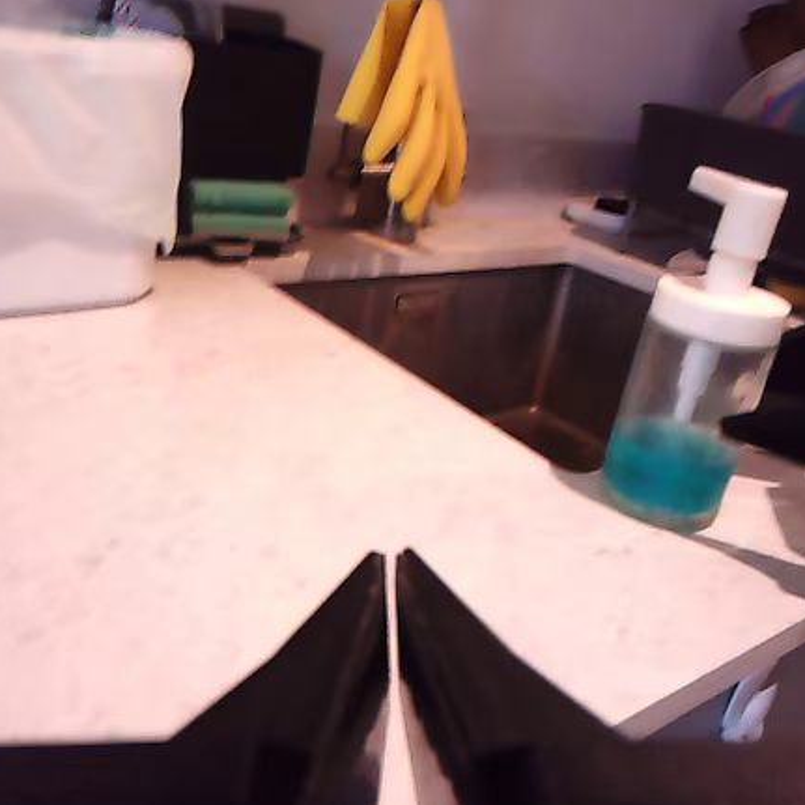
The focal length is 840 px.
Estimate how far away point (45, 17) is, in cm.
65.5
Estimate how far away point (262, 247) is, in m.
0.77
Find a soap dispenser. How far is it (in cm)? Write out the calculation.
Position in the image: (712, 331)
Endpoints: (651, 521), (761, 184)
Span in pixels = sqrt((761 - 651)**2 + (521 - 184)**2) = 354 px
Physical span ~ 16.8 cm
Distance from the camera = focal length * physical span / span in pixels = 840 * 16.8 / 354 = 39.9 cm
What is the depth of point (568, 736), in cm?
7.8
